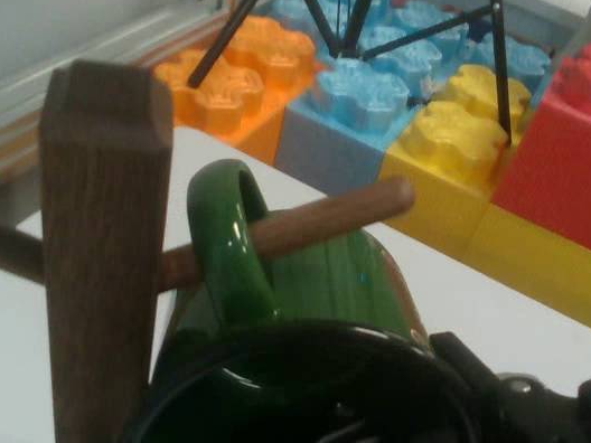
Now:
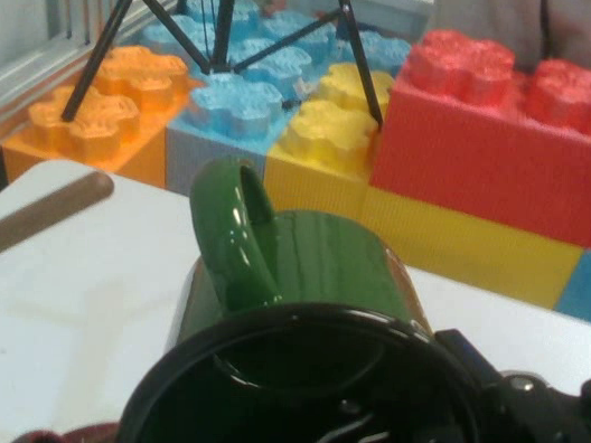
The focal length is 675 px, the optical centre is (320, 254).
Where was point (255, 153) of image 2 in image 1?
[374, 148]
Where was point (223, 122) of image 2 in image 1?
[345, 111]
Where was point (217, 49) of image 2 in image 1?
[349, 33]
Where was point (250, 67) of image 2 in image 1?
[378, 56]
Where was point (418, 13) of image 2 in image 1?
[556, 23]
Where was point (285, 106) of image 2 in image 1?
[410, 103]
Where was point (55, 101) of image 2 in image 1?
[182, 64]
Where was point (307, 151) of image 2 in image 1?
[429, 155]
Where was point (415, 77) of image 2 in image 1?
[567, 92]
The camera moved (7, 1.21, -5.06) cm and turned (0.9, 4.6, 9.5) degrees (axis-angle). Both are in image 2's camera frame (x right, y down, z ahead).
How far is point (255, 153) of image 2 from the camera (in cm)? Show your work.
Same point in image 1: (374, 148)
Lens distortion: small
With the camera's turn undone = (374, 148) rotated by (-0.9, -4.6, -9.5) degrees = (303, 156)
Shift in x = 303 − 255 = 48 px
Pixels from centre = 303 − 320 = -17 px
Depth = (focal length × move right − pixels from centre × move ahead) / shift = (675 × 7 − (-17) × (-5.06)) / 48 = (4725 − 86.02) / 48 = 4638.98 / 48 = 96.6 cm
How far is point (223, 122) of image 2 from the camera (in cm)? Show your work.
Same point in image 1: (345, 111)
Lens distortion: small
With the camera's turn undone = (345, 111) rotated by (-0.9, -4.6, -9.5) degrees = (268, 124)
Shift in x = 268 − 223 = 45 px
Pixels from centre = 268 − 320 = -52 px
Depth = (focal length × move right − pixels from centre × move ahead) / shift = (675 × 7 − (-52) × (-5.06)) / 45 = (4725 − 263.12) / 45 = 4461.88 / 45 = 99.2 cm
